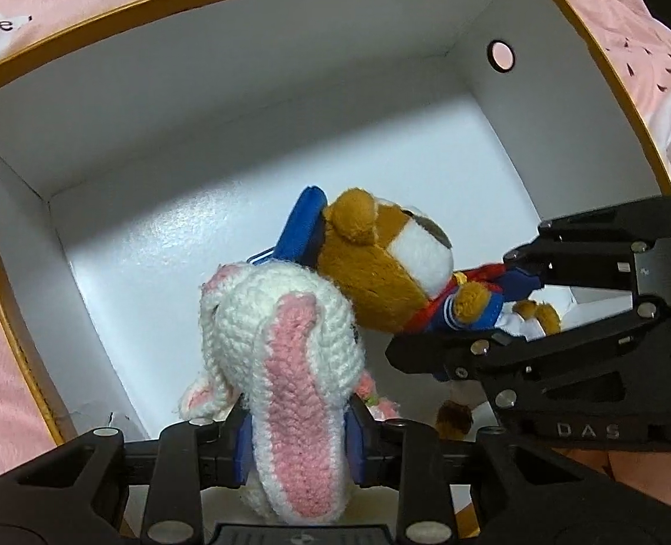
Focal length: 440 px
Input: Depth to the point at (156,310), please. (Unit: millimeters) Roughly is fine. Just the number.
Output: 197
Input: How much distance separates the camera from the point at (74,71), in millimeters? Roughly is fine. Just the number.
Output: 123
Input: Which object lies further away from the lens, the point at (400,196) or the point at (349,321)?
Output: point at (400,196)
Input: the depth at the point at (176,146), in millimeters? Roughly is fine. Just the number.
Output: 214
